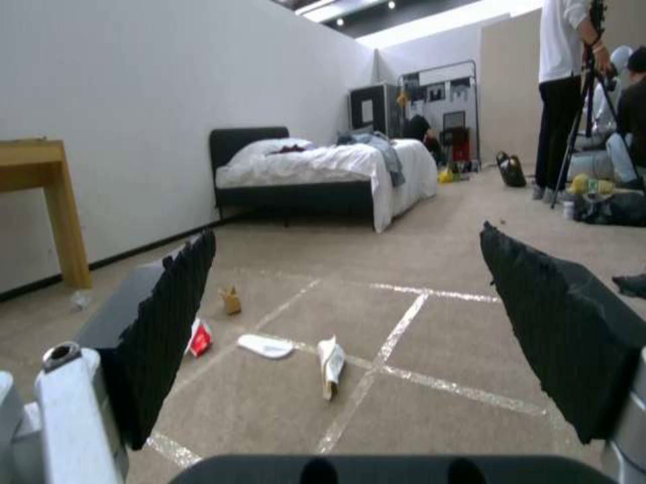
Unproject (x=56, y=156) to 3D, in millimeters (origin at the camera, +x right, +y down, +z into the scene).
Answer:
(-1798, -452, 2211)

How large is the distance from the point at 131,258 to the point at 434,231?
106.80 inches

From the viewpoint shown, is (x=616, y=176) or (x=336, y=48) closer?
(x=616, y=176)

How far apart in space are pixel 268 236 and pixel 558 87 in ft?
9.120

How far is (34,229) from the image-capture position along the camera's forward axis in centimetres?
249.5

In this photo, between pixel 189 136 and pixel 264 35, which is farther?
pixel 264 35

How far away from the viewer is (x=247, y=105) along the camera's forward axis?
428.2cm

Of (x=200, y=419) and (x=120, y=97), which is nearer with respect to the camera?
(x=200, y=419)

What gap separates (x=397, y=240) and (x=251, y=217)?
7.320 feet

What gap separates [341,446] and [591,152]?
4.376 meters

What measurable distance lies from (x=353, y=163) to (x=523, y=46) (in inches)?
167.78

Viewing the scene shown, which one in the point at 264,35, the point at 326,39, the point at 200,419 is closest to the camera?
the point at 200,419

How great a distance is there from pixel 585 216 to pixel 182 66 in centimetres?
382.3

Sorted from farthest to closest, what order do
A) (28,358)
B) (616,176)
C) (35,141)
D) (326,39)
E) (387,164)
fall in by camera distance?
(326,39) > (616,176) > (387,164) > (35,141) > (28,358)

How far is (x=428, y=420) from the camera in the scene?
0.931 metres

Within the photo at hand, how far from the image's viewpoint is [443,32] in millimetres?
6364

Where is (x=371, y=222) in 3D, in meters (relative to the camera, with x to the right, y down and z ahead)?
(0.480, -0.158, 3.166)

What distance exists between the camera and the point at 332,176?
3.005 m

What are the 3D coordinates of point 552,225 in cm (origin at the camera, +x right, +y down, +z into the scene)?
(169.6, -10.7, 239.1)

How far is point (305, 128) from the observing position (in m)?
5.341

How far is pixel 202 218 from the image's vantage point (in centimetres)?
372.2

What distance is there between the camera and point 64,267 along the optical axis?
250.3cm

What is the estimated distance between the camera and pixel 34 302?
88.87 inches
